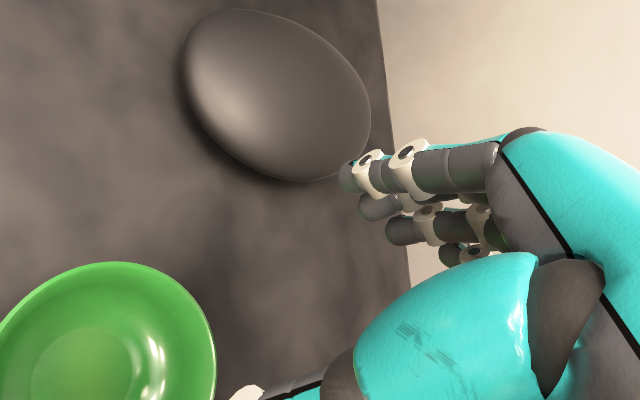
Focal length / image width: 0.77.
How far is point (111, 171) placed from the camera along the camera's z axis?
0.201 metres

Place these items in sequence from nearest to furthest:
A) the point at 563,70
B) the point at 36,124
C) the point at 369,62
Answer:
the point at 36,124 → the point at 369,62 → the point at 563,70

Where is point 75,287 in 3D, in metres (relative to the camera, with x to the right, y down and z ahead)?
(-0.083, 0.030, 0.167)

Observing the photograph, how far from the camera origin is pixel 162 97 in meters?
0.225

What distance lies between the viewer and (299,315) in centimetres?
25.7

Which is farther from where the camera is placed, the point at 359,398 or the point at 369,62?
the point at 369,62

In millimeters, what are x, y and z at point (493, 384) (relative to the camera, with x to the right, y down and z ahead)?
(19, 20, 54)

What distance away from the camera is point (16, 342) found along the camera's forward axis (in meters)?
0.157

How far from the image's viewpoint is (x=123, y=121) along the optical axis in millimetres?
209

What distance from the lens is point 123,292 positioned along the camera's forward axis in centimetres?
18.0

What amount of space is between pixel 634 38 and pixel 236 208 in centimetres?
65.5

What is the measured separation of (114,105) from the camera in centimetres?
20.8

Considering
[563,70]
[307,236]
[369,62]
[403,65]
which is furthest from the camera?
[403,65]

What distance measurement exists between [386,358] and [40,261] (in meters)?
0.158

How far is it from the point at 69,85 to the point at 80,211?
5.1cm

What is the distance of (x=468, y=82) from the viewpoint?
825 mm

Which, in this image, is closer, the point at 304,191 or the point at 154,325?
the point at 154,325

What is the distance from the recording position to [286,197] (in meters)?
0.267

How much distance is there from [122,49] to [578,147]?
0.649 ft

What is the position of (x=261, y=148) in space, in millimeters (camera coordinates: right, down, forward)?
(-27, -24, 226)

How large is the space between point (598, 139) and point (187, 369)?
671 mm

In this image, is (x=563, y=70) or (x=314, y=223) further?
(x=563, y=70)

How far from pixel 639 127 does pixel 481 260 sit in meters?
0.712
